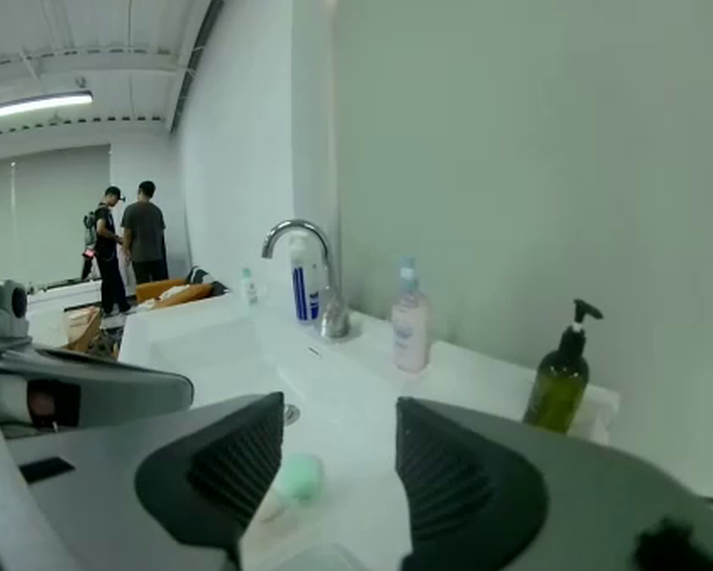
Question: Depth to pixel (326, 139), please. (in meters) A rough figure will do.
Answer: Roughly 0.74m.

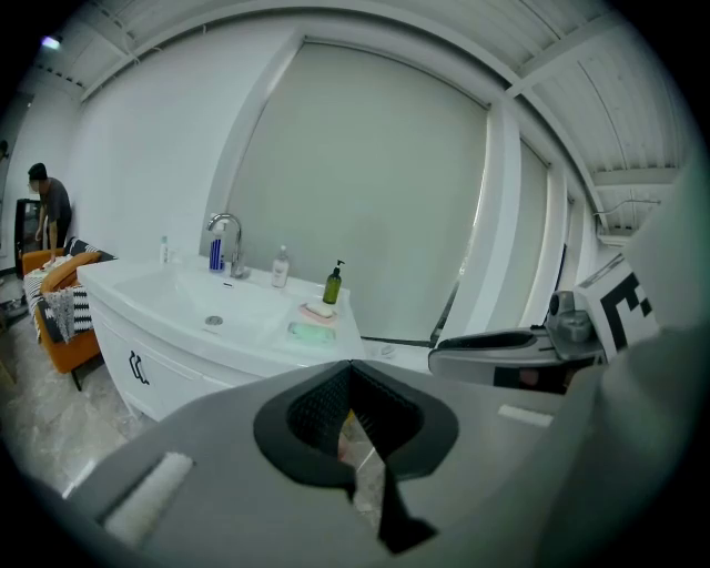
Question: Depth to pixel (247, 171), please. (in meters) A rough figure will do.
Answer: Roughly 0.75m.

